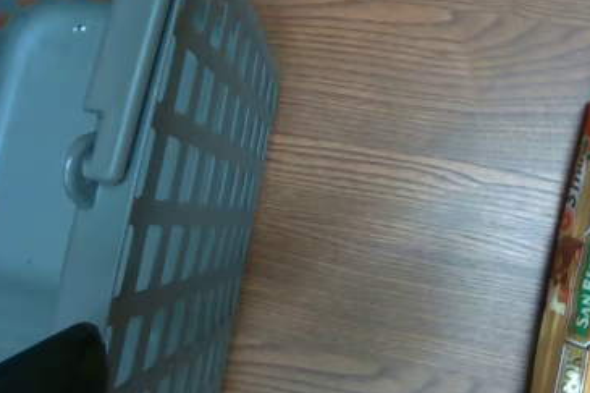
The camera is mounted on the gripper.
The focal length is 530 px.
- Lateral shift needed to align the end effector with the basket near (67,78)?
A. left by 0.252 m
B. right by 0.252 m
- A. left by 0.252 m
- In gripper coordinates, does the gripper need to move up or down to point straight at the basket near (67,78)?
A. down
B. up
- A. down
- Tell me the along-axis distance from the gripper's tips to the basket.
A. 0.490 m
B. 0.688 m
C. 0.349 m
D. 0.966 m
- C. 0.349 m
